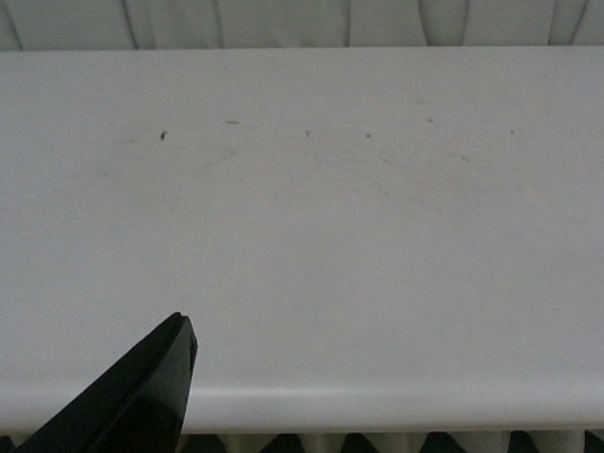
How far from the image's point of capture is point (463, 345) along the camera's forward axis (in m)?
0.306

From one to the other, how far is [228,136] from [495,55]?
34.1 cm

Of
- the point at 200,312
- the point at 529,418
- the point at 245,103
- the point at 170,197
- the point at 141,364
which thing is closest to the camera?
the point at 141,364

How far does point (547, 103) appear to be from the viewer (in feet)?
1.744

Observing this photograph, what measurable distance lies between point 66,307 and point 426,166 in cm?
29.1

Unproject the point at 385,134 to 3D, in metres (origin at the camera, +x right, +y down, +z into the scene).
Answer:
(0.077, -0.084, 0.493)

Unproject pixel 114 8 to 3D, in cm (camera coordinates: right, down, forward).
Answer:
(-21.8, -25.4, 63.6)

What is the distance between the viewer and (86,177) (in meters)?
0.474

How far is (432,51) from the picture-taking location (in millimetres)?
632

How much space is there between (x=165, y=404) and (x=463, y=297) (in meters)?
0.275

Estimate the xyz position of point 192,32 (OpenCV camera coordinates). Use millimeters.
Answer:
(-130, -231, 645)

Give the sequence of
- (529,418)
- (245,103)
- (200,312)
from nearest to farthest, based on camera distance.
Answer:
1. (529,418)
2. (200,312)
3. (245,103)

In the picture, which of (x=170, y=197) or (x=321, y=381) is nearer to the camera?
(x=321, y=381)

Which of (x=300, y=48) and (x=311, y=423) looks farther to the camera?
(x=300, y=48)

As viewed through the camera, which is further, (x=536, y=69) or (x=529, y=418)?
(x=536, y=69)

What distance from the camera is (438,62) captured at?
0.614 meters

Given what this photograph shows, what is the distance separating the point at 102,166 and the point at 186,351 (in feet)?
1.387

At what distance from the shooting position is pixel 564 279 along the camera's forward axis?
344mm

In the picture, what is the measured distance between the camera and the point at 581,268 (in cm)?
35.1

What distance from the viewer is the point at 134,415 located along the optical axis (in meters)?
0.083

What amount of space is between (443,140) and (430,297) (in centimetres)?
19.5

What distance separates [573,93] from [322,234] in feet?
1.129

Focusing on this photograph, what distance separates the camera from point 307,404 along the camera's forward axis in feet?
0.949
